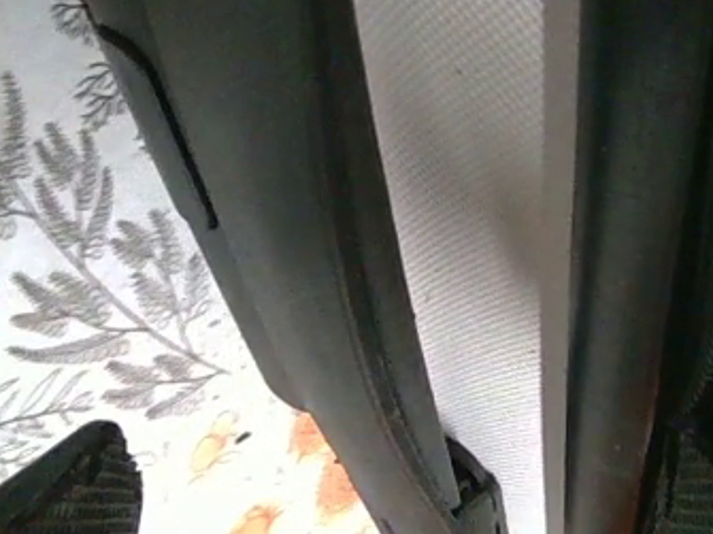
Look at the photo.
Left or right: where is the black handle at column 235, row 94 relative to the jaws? left
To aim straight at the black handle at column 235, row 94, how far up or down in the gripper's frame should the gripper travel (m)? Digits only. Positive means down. -0.047
